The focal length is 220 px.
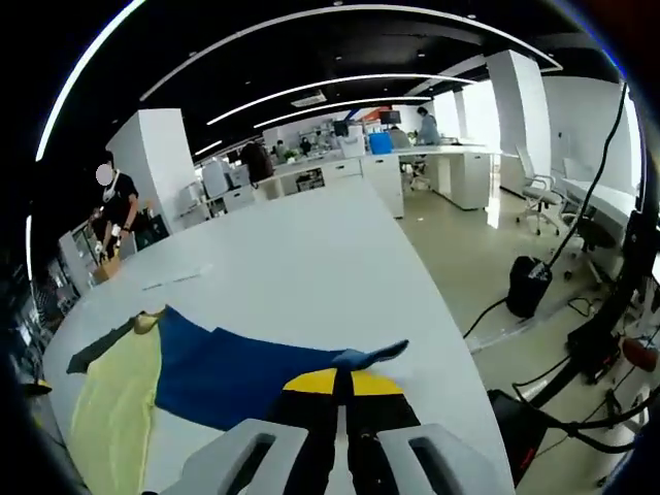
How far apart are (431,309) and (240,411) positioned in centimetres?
23.8

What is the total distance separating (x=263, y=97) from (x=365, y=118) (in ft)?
9.301

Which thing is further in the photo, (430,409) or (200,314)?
(200,314)

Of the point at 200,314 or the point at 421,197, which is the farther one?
the point at 421,197

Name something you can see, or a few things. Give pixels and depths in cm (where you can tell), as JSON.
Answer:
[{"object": "blue sleeve", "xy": [237, 371], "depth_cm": 20.8}, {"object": "black bin", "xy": [531, 284]}]

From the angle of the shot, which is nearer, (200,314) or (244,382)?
(244,382)

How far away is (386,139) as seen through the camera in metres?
2.078

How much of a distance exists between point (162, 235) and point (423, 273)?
311.3 centimetres

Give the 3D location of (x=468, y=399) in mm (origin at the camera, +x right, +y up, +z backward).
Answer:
(114, -117, -139)

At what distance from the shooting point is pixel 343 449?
0.129 m

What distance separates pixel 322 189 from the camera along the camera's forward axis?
900 millimetres

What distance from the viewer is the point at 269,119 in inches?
194.07

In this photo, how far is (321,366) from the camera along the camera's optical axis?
0.200m

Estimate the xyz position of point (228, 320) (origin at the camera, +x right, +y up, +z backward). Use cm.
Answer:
(-16.7, -8.3, -29.7)

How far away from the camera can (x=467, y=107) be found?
3096 mm

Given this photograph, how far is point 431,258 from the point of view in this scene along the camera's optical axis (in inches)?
64.26

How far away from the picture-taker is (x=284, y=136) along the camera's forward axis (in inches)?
209.01

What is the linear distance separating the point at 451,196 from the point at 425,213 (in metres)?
0.604
